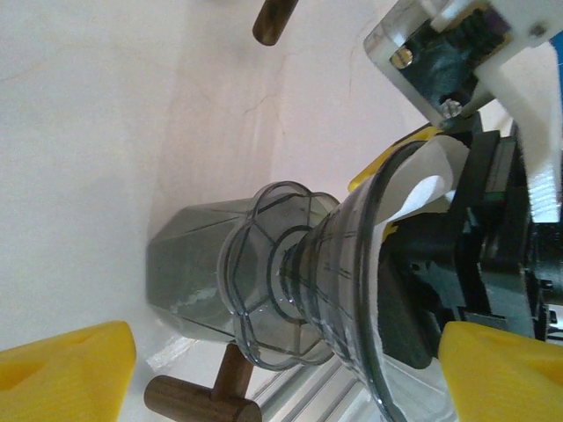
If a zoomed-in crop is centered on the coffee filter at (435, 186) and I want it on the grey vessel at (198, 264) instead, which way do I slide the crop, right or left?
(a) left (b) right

a

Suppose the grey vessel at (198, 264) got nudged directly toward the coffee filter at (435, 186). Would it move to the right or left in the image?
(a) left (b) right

b

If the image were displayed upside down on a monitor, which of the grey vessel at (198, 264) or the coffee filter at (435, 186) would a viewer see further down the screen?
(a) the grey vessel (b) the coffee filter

b

